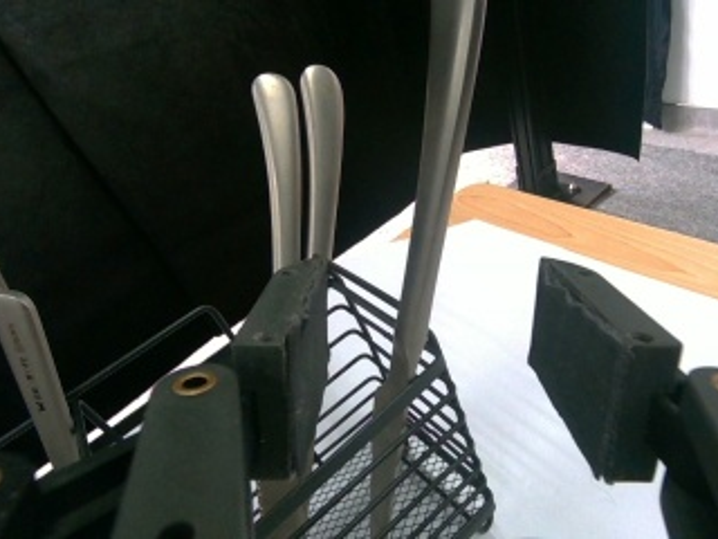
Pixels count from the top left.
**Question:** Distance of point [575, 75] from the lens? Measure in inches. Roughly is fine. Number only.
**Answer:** 47

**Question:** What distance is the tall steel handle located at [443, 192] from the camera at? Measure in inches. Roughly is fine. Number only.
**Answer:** 5

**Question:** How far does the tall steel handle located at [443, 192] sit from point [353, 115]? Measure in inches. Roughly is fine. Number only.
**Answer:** 44

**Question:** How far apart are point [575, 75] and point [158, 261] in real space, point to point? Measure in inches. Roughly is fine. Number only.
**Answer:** 43

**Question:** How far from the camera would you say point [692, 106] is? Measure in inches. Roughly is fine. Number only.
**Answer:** 59

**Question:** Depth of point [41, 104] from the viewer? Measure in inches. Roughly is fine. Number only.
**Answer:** 35

